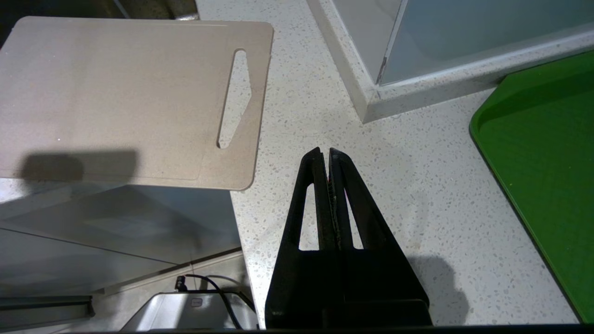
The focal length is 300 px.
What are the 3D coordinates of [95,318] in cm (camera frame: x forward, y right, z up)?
(111.5, -77.0, -57.7)

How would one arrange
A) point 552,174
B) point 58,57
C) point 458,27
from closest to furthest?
point 458,27 → point 552,174 → point 58,57

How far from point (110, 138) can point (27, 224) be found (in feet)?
0.657

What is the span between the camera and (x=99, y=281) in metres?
0.963

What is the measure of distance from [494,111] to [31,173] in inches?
22.01

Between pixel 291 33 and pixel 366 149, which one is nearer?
pixel 366 149

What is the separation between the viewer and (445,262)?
0.301 metres

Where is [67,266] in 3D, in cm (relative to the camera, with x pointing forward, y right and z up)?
(68.3, -53.7, -23.0)

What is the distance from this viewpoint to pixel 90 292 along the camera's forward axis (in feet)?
3.595

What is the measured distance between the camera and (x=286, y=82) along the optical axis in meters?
0.389

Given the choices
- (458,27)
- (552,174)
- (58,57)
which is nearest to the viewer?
(458,27)

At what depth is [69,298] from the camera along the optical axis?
3.342 feet

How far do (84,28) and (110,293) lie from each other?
109.1 cm

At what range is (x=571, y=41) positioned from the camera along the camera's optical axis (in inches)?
13.73

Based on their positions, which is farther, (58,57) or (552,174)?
(58,57)

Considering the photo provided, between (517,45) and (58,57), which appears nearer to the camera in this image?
(517,45)

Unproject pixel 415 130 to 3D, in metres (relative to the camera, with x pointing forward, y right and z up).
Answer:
(0.360, 0.145, 0.046)

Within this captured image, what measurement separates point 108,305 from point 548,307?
1.355m

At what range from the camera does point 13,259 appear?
53.2 cm

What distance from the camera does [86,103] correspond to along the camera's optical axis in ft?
1.246

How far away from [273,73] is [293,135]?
0.321 feet

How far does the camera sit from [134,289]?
3.798 ft

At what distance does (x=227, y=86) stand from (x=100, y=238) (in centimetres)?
41.9
